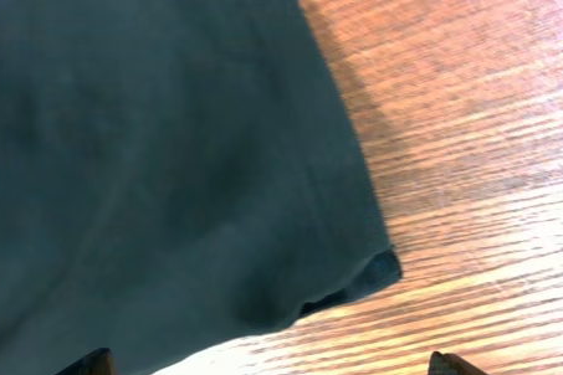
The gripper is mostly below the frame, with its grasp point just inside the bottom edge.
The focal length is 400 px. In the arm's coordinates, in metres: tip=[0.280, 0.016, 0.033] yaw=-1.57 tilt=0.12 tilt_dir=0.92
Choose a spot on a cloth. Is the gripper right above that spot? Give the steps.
Cloth: pixel (133, 215)
Where the gripper would land: (292, 286)
Error right in the picture ≈ -0.052 m
Error up in the picture ≈ 0.022 m
Picture right, in the arm's axes = (cos(yaw), sin(yaw)) = (cos(-1.57), sin(-1.57)) = (0.001, -1.000)
Picture up, in the arm's axes = (-sin(yaw), cos(yaw)) = (1.000, 0.001)
Move = error right × picture right + error up × picture up = -0.052 × (0.001, -1.000) + 0.022 × (1.000, 0.001) = (0.022, 0.052) m
New position = tip + move = (0.280, 0.016) + (0.022, 0.052) = (0.302, 0.068) m
Distance to move = √(0.022² + 0.052²) = 0.056 m
Lined up (within 0.02 m)? 0.056 ≥ 0.02, so no
